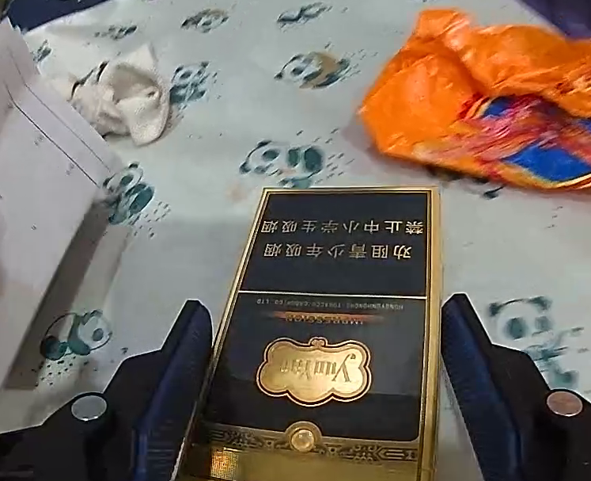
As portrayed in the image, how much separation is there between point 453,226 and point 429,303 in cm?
6.3

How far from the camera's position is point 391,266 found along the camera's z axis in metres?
0.122

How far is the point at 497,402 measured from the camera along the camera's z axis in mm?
79

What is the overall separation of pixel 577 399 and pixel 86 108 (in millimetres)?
238

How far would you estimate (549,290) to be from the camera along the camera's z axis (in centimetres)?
14.1

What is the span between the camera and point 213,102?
0.242 m

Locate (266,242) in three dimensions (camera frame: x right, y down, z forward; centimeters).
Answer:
(-0.8, 0.1, 13.6)

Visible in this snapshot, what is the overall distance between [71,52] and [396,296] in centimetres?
32.1

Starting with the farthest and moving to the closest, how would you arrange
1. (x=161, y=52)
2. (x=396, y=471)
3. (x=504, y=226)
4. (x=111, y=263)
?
(x=161, y=52) → (x=111, y=263) → (x=504, y=226) → (x=396, y=471)

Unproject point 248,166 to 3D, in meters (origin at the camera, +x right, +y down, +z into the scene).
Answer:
(-0.020, -0.031, 0.208)

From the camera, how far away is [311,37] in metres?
0.262

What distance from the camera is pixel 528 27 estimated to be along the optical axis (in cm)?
18.5

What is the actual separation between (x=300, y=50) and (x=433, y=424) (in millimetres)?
217

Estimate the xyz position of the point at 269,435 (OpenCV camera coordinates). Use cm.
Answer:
(-0.6, 4.2, 10.1)

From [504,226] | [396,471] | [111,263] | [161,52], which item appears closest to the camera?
[396,471]

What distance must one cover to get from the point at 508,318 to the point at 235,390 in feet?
0.279

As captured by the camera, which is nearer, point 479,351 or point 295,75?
point 479,351

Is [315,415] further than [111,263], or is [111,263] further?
[111,263]

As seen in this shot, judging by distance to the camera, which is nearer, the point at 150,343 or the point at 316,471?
the point at 316,471

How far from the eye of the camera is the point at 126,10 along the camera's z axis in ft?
1.148

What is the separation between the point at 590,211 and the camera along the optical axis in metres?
0.152

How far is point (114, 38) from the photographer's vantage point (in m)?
0.321

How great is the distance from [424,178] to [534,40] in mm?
83
